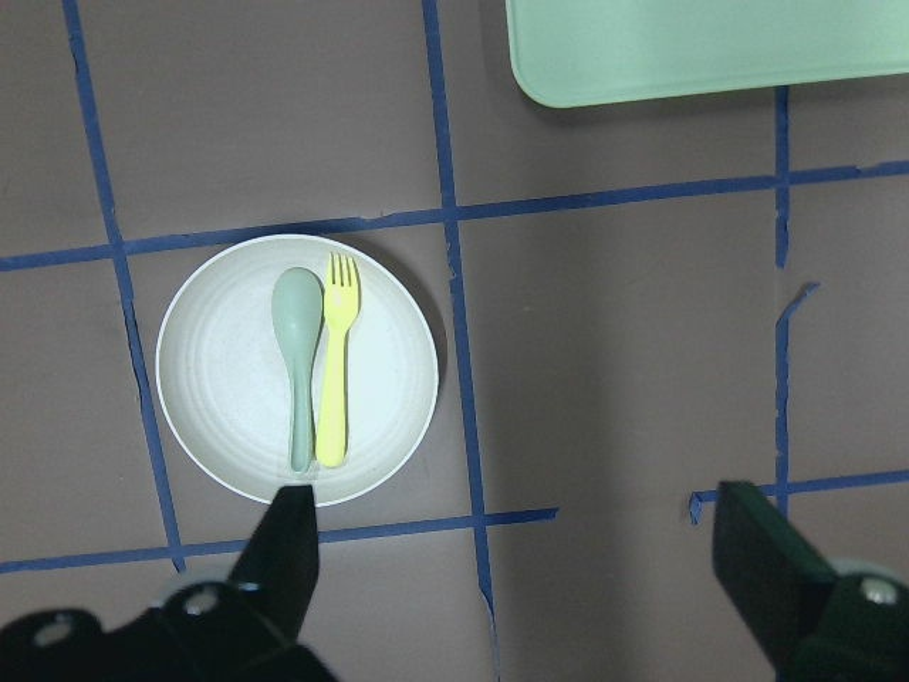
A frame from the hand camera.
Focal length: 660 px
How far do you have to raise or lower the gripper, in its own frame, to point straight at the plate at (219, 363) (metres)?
Move the gripper 0.049 metres down.
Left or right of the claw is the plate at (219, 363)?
It's left for the plate at (219, 363).
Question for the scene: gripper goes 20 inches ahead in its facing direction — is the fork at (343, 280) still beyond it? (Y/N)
N.
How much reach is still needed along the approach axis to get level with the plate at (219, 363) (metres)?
Roughly 0.332 metres ahead of the tips.
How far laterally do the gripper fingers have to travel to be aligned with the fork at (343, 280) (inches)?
4.3 inches to the left, roughly.
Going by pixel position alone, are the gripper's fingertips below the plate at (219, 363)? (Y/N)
Y.
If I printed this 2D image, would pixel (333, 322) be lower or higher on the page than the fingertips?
Pixel (333, 322) is higher in the 2D image.
